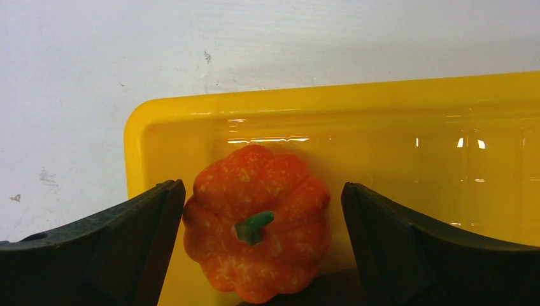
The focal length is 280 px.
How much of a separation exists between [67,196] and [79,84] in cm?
9.0

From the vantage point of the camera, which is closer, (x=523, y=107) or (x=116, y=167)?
(x=523, y=107)

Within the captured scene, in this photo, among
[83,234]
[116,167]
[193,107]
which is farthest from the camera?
[116,167]

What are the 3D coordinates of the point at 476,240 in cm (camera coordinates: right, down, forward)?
(5.5, 2.3, 7.2)

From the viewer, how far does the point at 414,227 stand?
8.3 cm

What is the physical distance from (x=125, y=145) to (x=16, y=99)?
0.558ft

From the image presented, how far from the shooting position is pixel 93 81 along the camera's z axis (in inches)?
8.14

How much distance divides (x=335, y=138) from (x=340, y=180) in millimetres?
27

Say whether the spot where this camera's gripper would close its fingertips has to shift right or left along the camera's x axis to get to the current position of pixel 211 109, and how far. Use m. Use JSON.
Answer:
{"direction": "left", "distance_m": 0.022}

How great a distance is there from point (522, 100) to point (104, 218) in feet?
0.501

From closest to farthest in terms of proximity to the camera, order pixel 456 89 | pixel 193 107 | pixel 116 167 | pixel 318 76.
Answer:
pixel 456 89
pixel 193 107
pixel 318 76
pixel 116 167

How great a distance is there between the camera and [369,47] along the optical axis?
0.164 m

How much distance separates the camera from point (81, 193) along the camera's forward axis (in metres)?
0.217

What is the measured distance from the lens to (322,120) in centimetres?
17.0

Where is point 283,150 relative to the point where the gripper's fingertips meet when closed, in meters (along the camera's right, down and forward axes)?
(0.013, -0.019, 0.028)

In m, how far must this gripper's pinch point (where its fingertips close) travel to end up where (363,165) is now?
0.065

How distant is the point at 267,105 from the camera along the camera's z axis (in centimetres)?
11.9

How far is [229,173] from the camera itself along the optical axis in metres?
0.134

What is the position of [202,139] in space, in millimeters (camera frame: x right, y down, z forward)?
(-41, -8, 174)

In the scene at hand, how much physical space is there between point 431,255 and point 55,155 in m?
0.262

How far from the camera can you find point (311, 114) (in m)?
0.120

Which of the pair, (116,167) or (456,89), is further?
(116,167)

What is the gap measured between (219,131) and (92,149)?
0.110m

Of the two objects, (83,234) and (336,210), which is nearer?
(83,234)

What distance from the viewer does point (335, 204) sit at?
0.568 feet

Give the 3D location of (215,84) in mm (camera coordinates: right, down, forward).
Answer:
(-35, -46, 186)

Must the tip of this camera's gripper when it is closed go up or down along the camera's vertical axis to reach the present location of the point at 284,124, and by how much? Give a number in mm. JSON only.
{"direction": "up", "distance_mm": 36}
